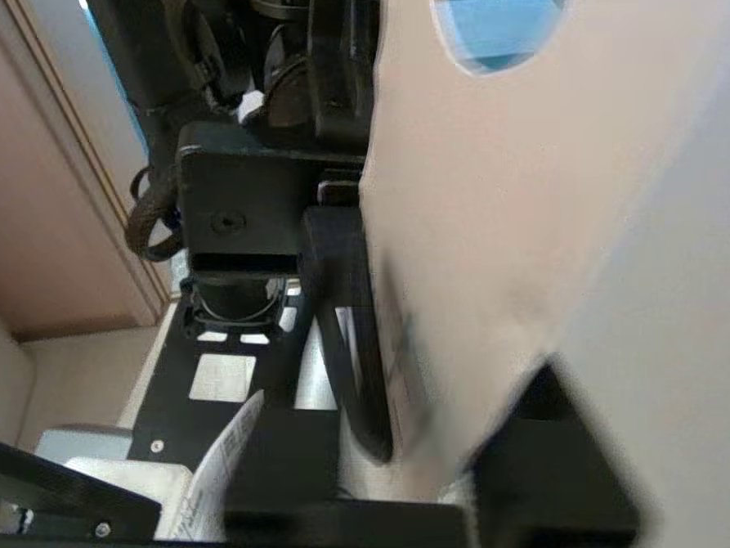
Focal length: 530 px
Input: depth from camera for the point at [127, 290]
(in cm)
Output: 111.8 centimetres
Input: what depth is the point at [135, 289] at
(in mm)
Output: 1117 millimetres
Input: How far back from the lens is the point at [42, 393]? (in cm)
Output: 112.0 centimetres
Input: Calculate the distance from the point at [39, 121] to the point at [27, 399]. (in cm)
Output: 63.1 centimetres
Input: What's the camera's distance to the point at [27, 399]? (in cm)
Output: 111.5 centimetres
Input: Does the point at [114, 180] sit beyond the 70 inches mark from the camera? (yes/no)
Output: No
